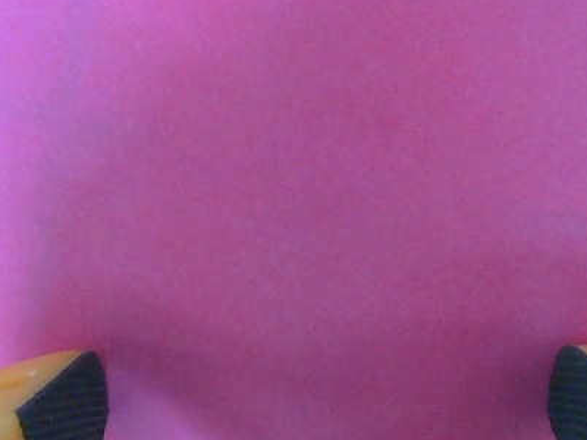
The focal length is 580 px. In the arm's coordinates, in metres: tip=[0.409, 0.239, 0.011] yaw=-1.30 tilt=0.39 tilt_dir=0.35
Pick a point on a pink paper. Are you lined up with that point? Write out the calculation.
Pink paper: at (316, 100)
Spot straight below the gripper: (328, 364)
Gap right in the image: about -0.001 m
Gap up in the image: about 0.045 m
Image right, in the arm's axes = (cos(yaw), sin(yaw)) = (cos(-1.30), sin(-1.30)) = (0.267, -0.964)
Image up, in the arm's axes = (-sin(yaw), cos(yaw)) = (0.964, 0.267)
Move = gap right * image right + gap up * image up = -0.001 * (0.267, -0.964) + 0.045 * (0.964, 0.267) = (0.043, 0.013) m
New position = tip + move = (0.409, 0.239) + (0.043, 0.013) = (0.452, 0.252) m
Length of the move = sqrt(0.043^2 + 0.013^2) = 0.045 m
Lined up (within 0.02 m)? 0.045 >= 0.02, so no
